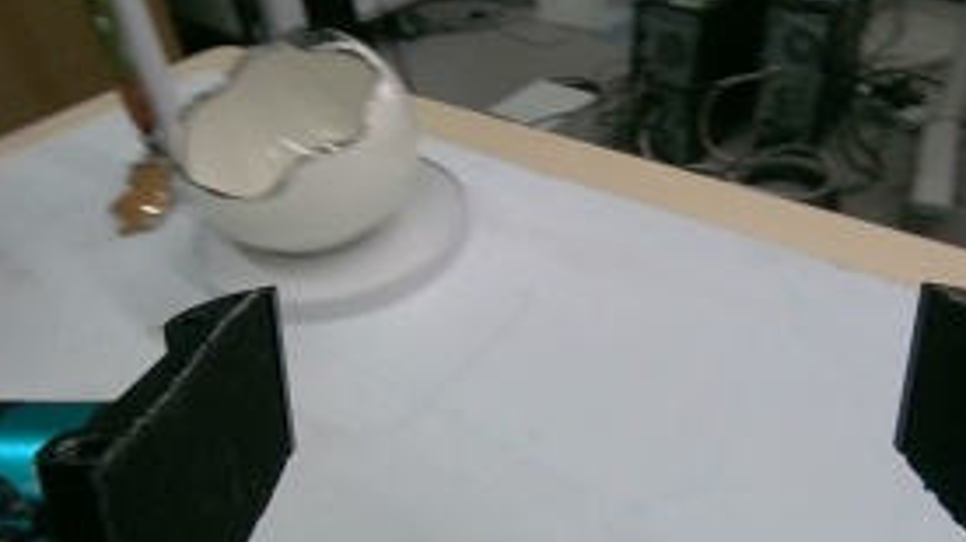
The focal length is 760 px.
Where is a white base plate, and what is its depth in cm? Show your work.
Location: (341, 281)
Opposite edges: (220, 286), (465, 215)
Size in pixels = sqrt((465 - 220)^2 + (286 - 215)^2) = 255 px
Actual size ≈ 14.6 cm
Depth = focal length * actual size / size in pixels = 760 * 14.6 / 255 = 43.5 cm
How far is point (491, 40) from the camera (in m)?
2.45
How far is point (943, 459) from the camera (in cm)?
9.1
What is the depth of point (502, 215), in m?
0.48
